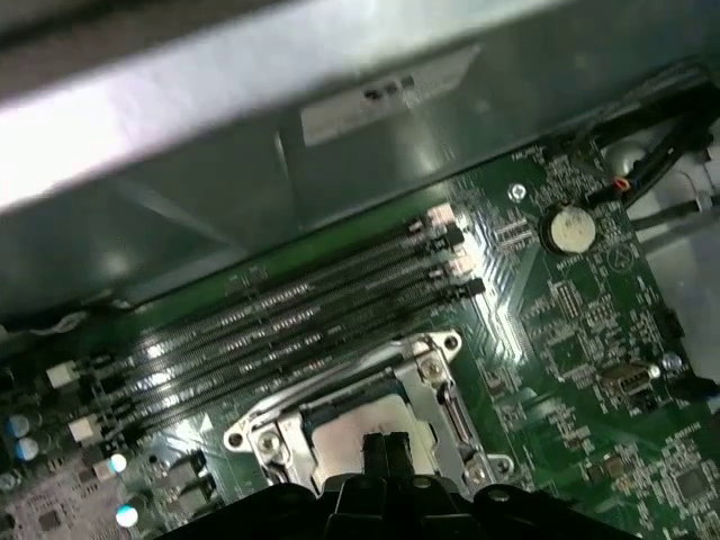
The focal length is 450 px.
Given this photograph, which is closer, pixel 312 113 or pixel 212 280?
pixel 312 113

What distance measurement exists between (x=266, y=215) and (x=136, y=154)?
0.094 meters

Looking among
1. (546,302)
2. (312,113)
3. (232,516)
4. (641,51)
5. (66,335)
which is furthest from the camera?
(546,302)

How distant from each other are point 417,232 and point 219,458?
0.120m

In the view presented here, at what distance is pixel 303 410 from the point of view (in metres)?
0.175

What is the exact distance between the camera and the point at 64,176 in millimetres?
31

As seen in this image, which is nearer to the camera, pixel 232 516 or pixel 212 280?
pixel 232 516

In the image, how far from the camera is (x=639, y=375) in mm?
180

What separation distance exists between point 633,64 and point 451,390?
0.127m

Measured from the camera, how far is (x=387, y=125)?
0.089 metres

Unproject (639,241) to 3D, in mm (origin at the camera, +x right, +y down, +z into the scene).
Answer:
(136, -17, 215)

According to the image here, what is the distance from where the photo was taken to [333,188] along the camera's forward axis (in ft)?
0.408

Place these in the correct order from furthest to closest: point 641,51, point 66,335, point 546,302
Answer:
point 546,302, point 66,335, point 641,51

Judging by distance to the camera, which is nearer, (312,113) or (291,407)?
(312,113)

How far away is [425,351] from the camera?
18.2 cm

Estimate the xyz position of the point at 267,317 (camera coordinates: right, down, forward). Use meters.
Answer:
(-0.036, 0.017, 0.178)

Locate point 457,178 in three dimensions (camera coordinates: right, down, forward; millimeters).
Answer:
(42, -42, 190)

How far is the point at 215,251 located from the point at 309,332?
5.0 cm

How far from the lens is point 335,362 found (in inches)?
7.07

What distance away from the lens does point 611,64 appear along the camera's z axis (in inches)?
4.61

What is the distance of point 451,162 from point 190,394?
13.3cm

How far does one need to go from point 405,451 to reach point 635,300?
5.05 inches

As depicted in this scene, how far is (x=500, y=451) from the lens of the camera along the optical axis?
0.612 ft
